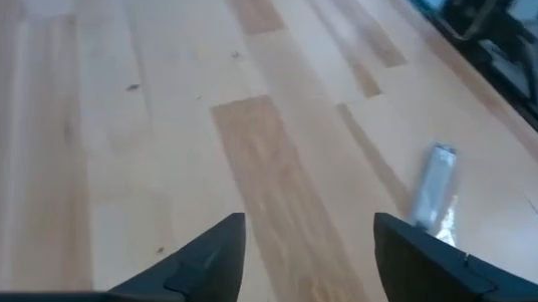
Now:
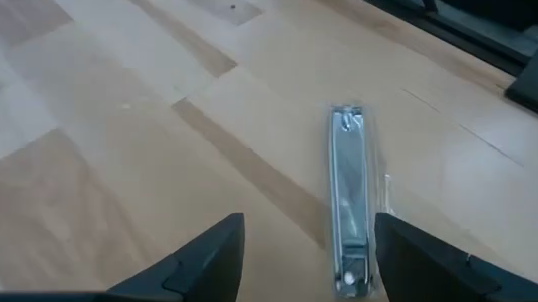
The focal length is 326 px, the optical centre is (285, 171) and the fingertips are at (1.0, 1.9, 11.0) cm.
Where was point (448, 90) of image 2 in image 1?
[520, 163]
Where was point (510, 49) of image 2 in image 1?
out of view
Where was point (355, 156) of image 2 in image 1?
[440, 174]
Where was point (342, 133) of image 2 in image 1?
[437, 160]
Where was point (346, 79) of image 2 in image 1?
[451, 129]
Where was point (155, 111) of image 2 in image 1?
[325, 106]
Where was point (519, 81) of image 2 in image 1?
out of view
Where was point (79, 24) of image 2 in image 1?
[290, 32]
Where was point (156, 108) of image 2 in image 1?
[326, 104]
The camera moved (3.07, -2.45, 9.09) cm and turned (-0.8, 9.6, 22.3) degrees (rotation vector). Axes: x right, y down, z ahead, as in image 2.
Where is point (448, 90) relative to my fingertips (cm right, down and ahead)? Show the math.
In image 1: (520, 163)
Lens distortion: small, but there's too little parallax to triangulate reliably
Depth by eye ≈ 16.6 cm
Right of the camera = (x − centre x) × depth / focal length = (448 − 285) × 16.6 / 326 = 8.3 cm
Down from the camera = (y − centre y) × depth / focal length = (90 − 171) × 16.6 / 326 = -4.1 cm
Offset = (right, down, depth) − fingertips = (8.3, -4.1, 16.6) − (1.0, 1.9, 11.0) = (7.3, -6.0, 5.6) cm
Would the fingertips close on that exact spot? no
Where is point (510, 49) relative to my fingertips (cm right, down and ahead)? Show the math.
In image 1: out of view, so can't triangulate
Depth by eye ≈ 18.4 cm
Right of the camera ≈ 12.9 cm
Down from the camera ≈ -7.0 cm
Offset = (right, down, depth) − fingertips = (12.9, -7.0, 18.4) − (1.0, 1.9, 11.0) = (11.9, -8.9, 7.4) cm
Would the fingertips close on that exact spot? no
